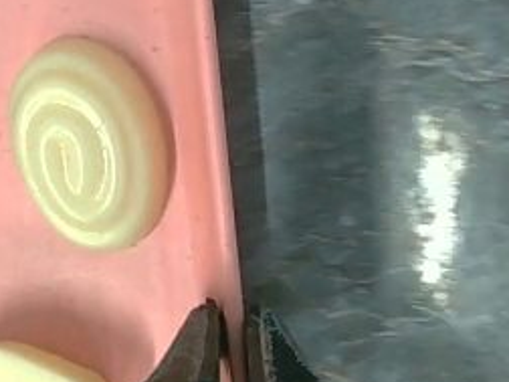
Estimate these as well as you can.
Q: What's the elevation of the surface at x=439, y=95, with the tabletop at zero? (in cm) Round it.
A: 0 centimetres
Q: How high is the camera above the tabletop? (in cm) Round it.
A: 15 centimetres
